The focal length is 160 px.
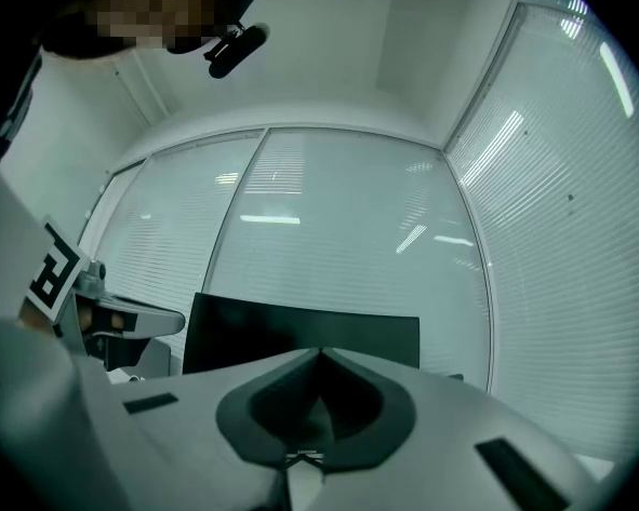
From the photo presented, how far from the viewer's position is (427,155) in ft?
2.937

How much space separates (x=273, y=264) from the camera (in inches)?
23.59

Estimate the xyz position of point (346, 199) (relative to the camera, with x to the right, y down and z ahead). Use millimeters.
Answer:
(122, -255, 717)

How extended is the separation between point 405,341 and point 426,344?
0.199m

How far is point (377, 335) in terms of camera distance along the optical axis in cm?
37.8

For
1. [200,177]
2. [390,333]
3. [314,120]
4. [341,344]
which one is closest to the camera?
[341,344]

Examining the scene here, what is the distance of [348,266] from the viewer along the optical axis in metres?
0.596

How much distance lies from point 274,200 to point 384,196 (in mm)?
514

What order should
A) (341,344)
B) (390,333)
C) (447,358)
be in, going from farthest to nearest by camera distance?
(447,358) > (390,333) > (341,344)

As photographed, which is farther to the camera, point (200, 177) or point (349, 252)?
point (200, 177)

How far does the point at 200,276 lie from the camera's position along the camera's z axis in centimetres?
57.3

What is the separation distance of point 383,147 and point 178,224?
1.241 meters

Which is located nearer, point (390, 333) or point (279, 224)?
point (390, 333)

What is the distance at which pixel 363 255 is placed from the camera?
0.612 meters

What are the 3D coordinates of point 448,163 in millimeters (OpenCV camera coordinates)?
(864, -634, 863)

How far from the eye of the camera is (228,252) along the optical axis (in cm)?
62.0

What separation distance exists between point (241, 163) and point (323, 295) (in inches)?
33.68

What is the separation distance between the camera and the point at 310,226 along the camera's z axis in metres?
0.661

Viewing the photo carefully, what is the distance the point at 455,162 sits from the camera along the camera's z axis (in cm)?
81.2

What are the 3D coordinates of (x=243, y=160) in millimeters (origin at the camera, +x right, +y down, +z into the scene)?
(-438, -559, 836)

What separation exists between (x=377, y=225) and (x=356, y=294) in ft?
1.016

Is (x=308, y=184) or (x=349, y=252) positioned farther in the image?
(x=308, y=184)

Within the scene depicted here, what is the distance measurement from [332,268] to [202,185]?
2.788 ft
